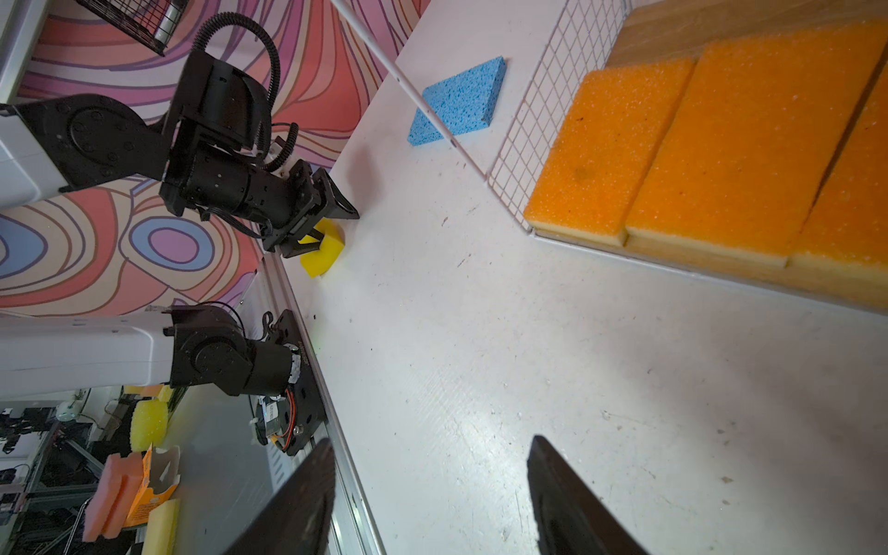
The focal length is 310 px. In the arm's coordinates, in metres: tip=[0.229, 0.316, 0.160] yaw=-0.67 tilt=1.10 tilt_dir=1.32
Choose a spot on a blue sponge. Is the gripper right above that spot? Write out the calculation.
Blue sponge: pixel (460, 99)
Spot straight below the gripper: (569, 450)
Gap right in the picture: about -0.041 m
Gap up in the picture: about 0.340 m
Picture right, in the arm's axes = (cos(yaw), sin(yaw)) = (cos(-0.67), sin(-0.67)) = (0.784, -0.621)
Picture up, in the arm's axes = (-sin(yaw), cos(yaw)) = (0.621, 0.784)
Move = gap right * picture right + gap up * picture up = -0.041 * (0.784, -0.621) + 0.340 * (0.621, 0.784) = (0.179, 0.292) m
New position = tip + move = (0.229, 0.316) + (0.179, 0.292) = (0.408, 0.608) m
Length of the move = sqrt(0.179^2 + 0.292^2) = 0.342 m
Lined up (within 0.02 m)? 0.342 >= 0.02, so no
